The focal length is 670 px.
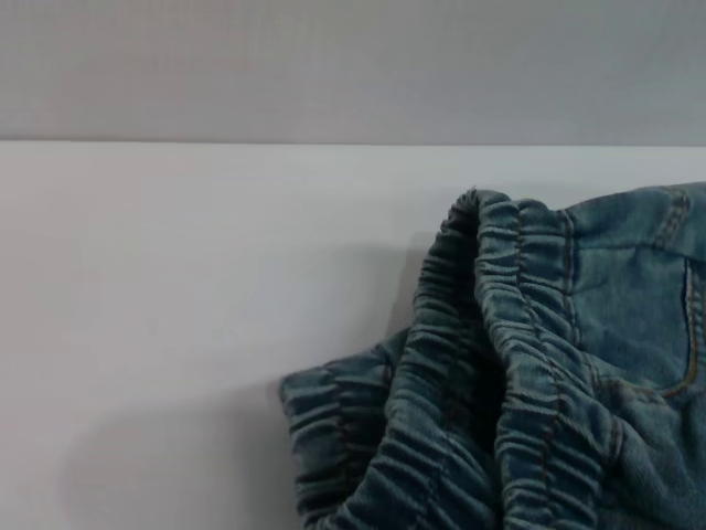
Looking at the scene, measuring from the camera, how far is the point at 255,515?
0.225m

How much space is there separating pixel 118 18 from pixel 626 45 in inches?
9.14

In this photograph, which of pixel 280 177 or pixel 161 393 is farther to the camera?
pixel 280 177

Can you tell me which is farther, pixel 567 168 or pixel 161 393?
pixel 567 168

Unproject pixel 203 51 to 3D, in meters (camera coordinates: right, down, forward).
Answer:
(-0.059, -0.091, 0.282)

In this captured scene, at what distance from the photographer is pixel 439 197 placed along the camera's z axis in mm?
336

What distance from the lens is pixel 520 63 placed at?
0.322 meters

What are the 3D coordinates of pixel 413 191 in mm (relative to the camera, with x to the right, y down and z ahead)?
(34, -39, 335)

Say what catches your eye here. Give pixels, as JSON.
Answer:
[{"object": "bunched waistband", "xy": [485, 366]}]

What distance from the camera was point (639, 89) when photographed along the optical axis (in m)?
0.354

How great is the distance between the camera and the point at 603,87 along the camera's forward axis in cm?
34.7

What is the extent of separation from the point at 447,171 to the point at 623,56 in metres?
0.100

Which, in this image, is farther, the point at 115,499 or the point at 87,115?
the point at 87,115

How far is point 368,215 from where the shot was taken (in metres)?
0.320

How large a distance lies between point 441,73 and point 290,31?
3.02 inches

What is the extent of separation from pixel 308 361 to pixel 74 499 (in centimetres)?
9.4

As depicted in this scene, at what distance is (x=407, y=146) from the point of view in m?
0.354

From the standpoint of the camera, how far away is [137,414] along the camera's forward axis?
0.240 meters
